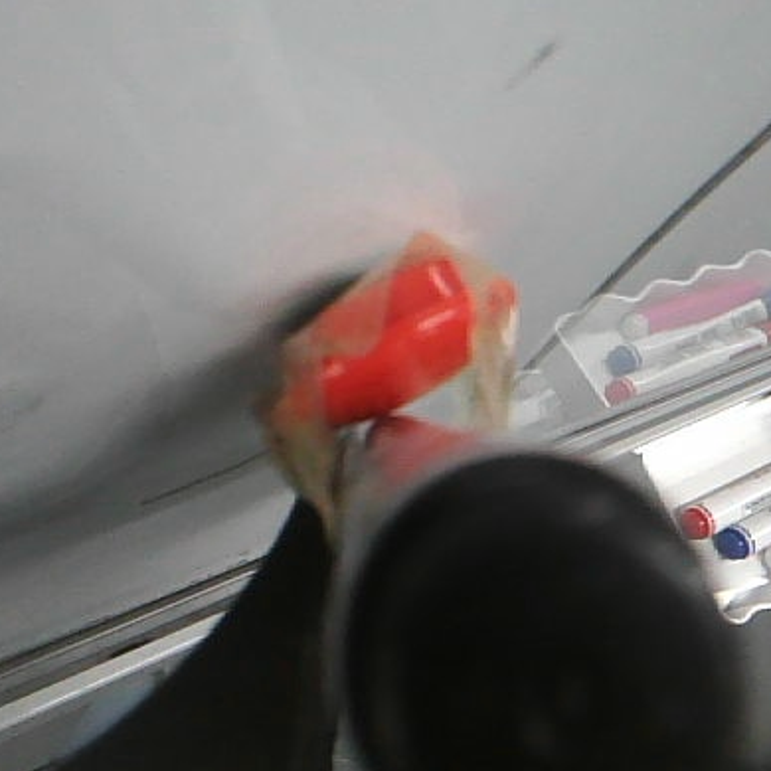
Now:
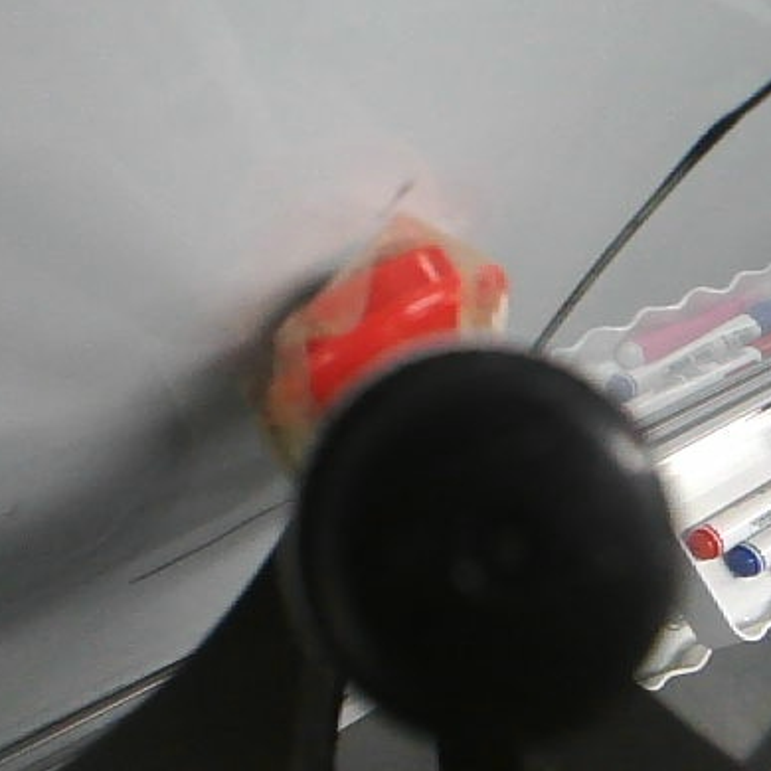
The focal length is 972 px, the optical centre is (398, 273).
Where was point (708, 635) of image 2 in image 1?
hidden
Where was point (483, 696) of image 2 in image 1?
on the gripper
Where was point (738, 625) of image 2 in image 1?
[722, 607]
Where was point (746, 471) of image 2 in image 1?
[742, 454]
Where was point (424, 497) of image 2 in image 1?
moved
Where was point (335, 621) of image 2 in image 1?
on the gripper
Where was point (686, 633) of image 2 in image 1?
hidden
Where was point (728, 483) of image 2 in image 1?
[724, 464]
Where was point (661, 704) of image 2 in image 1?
on the gripper
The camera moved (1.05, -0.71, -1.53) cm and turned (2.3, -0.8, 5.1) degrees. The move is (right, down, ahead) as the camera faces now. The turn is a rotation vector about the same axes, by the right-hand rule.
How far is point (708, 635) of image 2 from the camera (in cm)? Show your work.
Same point in image 1: hidden, so can't triangulate
Depth by eye ≈ 45.0 cm
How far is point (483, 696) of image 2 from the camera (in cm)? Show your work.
Same point in image 1: it moves with the camera, so can't triangulate
Depth by eye ≈ 6.5 cm
